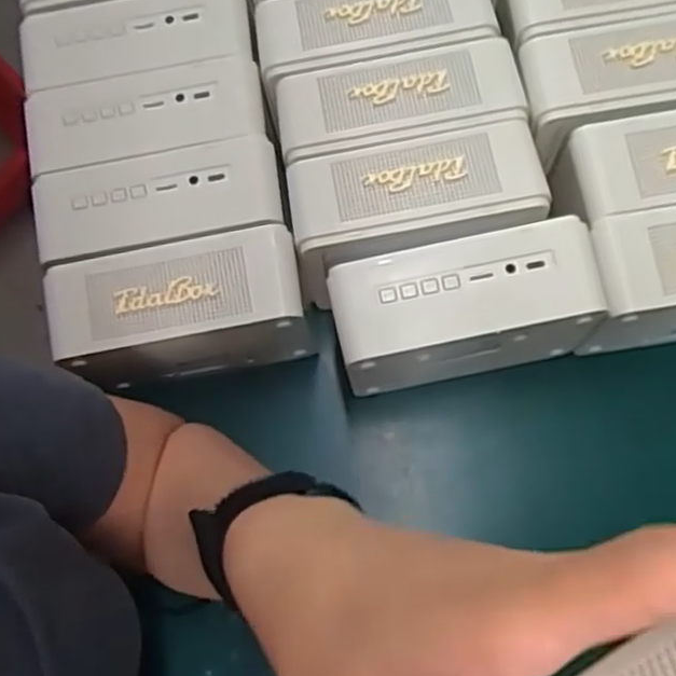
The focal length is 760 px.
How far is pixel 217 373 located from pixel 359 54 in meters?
0.213

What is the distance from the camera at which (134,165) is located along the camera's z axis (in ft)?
1.391

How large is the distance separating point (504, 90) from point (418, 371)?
0.539 ft

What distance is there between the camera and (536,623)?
162 mm

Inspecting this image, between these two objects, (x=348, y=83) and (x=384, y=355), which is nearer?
(x=384, y=355)

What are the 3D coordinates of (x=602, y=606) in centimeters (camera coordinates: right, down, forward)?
(5.3, 5.4, 15.2)

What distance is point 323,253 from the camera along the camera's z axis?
0.410 m

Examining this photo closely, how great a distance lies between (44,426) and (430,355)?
7.84 inches

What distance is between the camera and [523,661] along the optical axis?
0.537 feet

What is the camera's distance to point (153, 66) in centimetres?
44.0

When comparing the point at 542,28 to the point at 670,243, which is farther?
the point at 542,28

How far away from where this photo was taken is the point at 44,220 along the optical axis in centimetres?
41.9

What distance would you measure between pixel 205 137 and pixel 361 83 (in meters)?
0.093

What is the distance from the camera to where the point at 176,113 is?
0.433 meters

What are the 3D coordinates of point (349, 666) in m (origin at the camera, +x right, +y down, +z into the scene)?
(0.003, 0.081, 0.187)

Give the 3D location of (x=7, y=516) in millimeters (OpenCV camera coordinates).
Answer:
(-117, 63, 267)

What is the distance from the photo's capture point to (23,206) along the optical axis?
3.724 feet

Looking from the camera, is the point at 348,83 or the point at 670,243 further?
the point at 348,83

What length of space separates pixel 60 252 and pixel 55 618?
204mm

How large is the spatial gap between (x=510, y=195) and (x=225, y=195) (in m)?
0.154

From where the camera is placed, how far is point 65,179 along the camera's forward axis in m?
0.425
